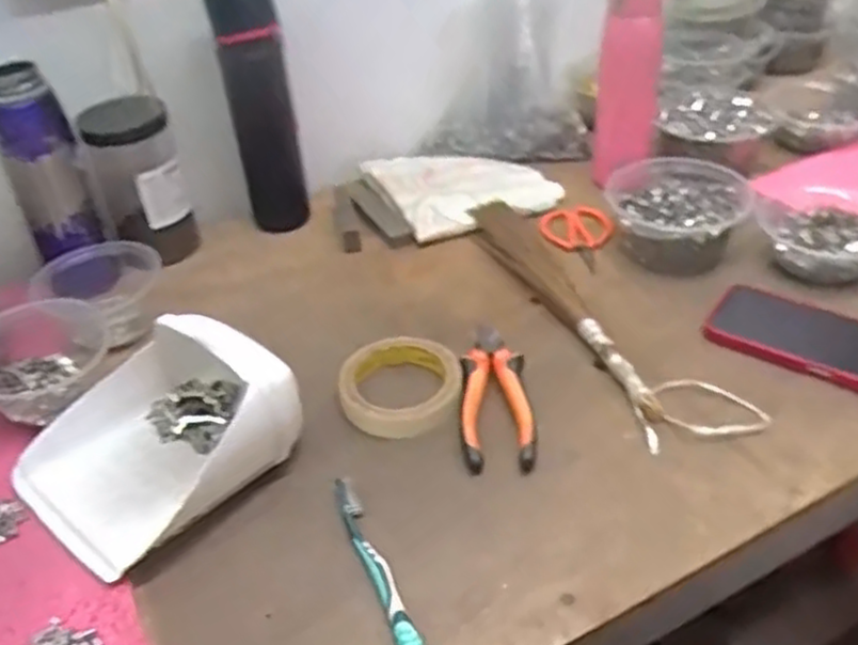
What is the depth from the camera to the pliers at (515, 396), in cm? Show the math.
Opposite edges: (480, 326), (480, 473)
Actual size across the view ≈ 11.5 cm
Apparent size = 473 - 326 = 147 px
Focal length ≈ 810 px
Depth = focal length · actual size / apparent size = 810 · 11.5 / 147 = 63.4 cm
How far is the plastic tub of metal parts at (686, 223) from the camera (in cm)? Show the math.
Opposite edges: (606, 200), (753, 200)
Actual size across the view ≈ 14.4 cm
Apparent size = 753 - 606 = 147 px
Depth = focal length · actual size / apparent size = 810 · 14.4 / 147 = 79.3 cm
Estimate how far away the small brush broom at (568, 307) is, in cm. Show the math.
Opposite edges: (471, 212), (746, 434)
Actual size across the view ≈ 31.4 cm
Apparent size = √((746 - 471)² + (434 - 212)²) = 353 px
Depth = focal length · actual size / apparent size = 810 · 31.4 / 353 = 72.1 cm
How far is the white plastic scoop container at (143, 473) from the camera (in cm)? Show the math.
Opposite edges: (61, 543), (264, 347)
Actual size across the view ≈ 20.1 cm
Apparent size = √((264 - 61)² + (543 - 347)²) = 282 px
Depth = focal length · actual size / apparent size = 810 · 20.1 / 282 = 57.7 cm
